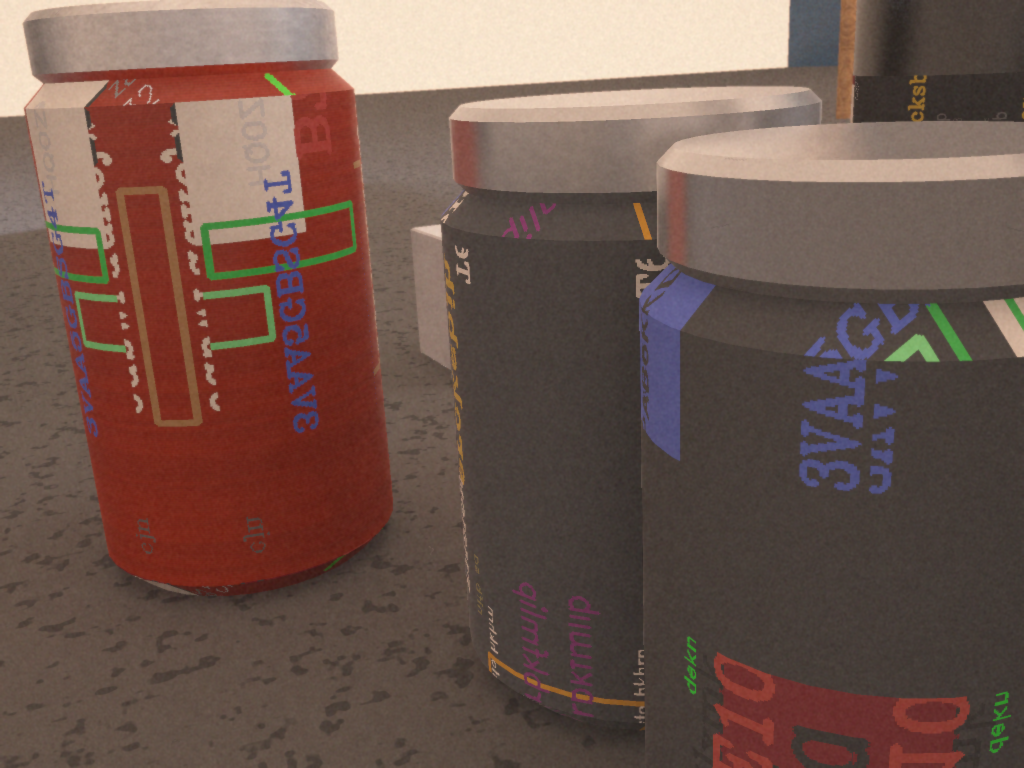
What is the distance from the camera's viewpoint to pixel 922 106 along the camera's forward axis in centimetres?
24.0

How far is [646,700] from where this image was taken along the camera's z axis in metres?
0.151

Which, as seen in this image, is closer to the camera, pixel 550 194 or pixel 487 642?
pixel 550 194

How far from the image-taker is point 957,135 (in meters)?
0.124

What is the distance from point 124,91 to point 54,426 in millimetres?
206

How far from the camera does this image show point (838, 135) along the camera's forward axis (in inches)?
5.21

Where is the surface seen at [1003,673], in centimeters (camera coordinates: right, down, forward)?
(5.6, 3.3, 11.6)

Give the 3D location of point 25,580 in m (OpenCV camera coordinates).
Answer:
(-0.125, 0.051, 0.262)

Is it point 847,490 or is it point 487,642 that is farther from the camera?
point 487,642

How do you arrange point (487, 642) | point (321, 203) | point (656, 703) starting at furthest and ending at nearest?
1. point (321, 203)
2. point (487, 642)
3. point (656, 703)

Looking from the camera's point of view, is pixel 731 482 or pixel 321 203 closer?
pixel 731 482

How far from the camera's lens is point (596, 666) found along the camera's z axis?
7.19 inches

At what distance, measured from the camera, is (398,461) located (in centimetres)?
32.8

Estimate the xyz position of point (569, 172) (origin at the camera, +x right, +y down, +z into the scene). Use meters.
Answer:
(0.009, -0.033, 0.160)

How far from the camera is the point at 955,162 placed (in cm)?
10.2

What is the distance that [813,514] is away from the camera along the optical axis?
0.113 metres

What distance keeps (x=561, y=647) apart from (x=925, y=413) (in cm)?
9.7

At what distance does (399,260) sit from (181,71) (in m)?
0.452

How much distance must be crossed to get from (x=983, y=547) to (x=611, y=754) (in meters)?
0.096

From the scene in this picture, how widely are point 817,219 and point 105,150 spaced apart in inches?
6.32

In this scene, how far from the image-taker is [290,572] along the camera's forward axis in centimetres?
24.5

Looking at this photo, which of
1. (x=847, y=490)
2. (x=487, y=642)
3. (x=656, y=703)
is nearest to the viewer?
(x=847, y=490)
